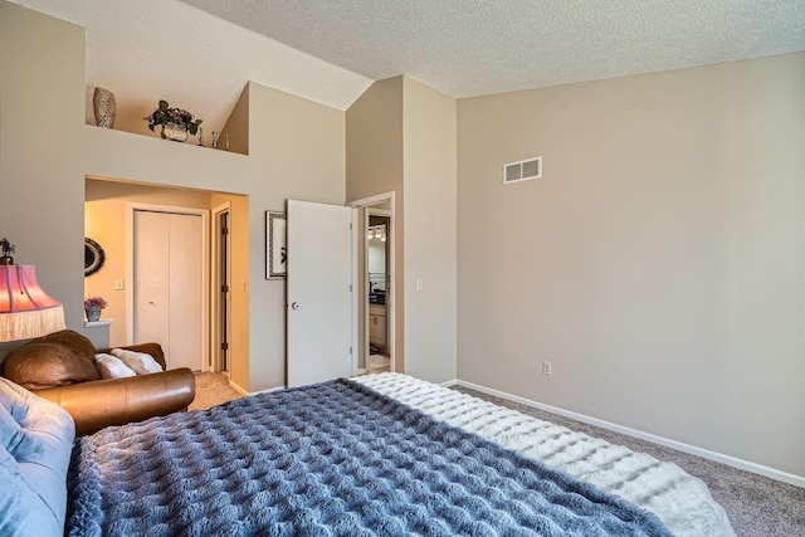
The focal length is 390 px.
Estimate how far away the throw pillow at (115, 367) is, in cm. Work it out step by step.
Edge pixels: (101, 376), (137, 374)
Physical size ~ 21.3 cm
Size in the image = sqrt((137 - 101)**2 + (376 - 374)**2) = 36 px
Distance = focal length * physical size / size in the image = 390 * 21.3 / 36 = 230.8 cm
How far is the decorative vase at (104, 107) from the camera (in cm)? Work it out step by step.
Edge pixels: (104, 88), (104, 128)
Physical size ~ 32.0 cm
Size in the image = 128 - 88 = 40 px
Distance = focal length * physical size / size in the image = 390 * 32.0 / 40 = 312.0 cm
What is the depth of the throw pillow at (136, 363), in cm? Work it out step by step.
Edge pixels: (114, 356), (161, 366)
Physical size ~ 31.2 cm
Size in the image = sqrt((161 - 114)**2 + (366 - 356)**2) = 48 px
Distance = focal length * physical size / size in the image = 390 * 31.2 / 48 = 253.5 cm
